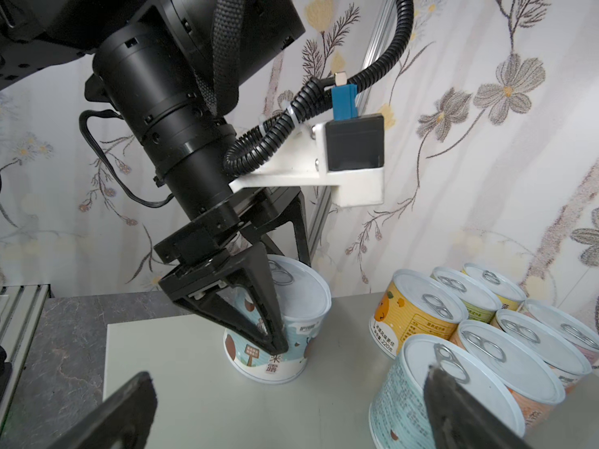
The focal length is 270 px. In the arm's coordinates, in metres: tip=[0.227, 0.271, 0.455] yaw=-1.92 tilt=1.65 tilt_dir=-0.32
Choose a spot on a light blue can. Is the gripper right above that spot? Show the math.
Light blue can: at (304, 296)
Going straight down, the gripper lands: below the picture
Offset right in the picture: about 0.023 m
Offset up in the picture: about 0.104 m
Picture right, in the arm's axes = (cos(yaw), sin(yaw)) = (cos(-1.92), sin(-1.92)) = (-0.342, -0.940)
Picture up, in the arm's axes = (-sin(yaw), cos(yaw)) = (0.940, -0.342)
Move = offset right * picture right + offset up * picture up = 0.023 * (-0.342, -0.940) + 0.104 * (0.940, -0.342) = (0.090, -0.057) m
Goal = tip + move = (0.227, 0.271) + (0.090, -0.057) = (0.317, 0.214) m
Distance to move = sqrt(0.090^2 + (-0.057)^2) = 0.107 m
Lined up (within 0.02 m)? 0.107 >= 0.02, so no
